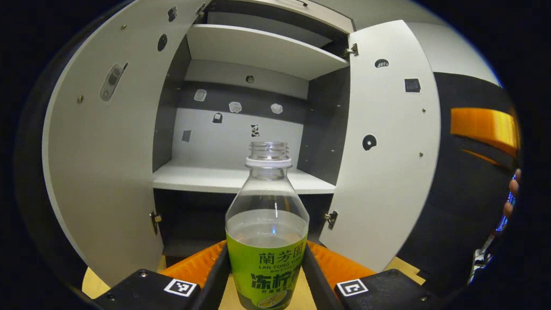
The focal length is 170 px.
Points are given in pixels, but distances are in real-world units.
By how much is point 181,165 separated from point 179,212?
0.638 ft

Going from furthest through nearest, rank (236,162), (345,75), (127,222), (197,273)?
(236,162) > (345,75) > (127,222) > (197,273)

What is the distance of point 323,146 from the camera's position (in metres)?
0.544

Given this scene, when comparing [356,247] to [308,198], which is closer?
[356,247]

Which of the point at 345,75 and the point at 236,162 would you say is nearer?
the point at 345,75

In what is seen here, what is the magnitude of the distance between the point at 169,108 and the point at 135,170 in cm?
28.1

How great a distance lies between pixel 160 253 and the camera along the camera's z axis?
258mm

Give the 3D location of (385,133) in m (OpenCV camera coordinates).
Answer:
(0.235, -0.056, 0.308)

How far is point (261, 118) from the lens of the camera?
0.621m

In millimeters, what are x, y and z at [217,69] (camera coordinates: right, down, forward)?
(-207, -363, 530)

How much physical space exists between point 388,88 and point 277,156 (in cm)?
36.1

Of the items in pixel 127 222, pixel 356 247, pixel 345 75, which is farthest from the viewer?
pixel 345 75

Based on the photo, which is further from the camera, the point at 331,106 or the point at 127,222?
the point at 331,106

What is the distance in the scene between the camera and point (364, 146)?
0.363 metres

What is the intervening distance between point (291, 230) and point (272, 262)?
0.027 metres

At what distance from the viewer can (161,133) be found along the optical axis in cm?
36.3

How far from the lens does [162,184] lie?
284 millimetres

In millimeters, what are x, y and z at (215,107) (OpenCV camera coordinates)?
(-205, -192, 547)

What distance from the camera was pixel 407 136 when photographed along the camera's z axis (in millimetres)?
255

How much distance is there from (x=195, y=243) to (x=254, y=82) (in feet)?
2.076

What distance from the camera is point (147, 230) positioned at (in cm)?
21.6

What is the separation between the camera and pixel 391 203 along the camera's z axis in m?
0.267

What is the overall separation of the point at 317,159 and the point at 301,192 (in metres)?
0.200
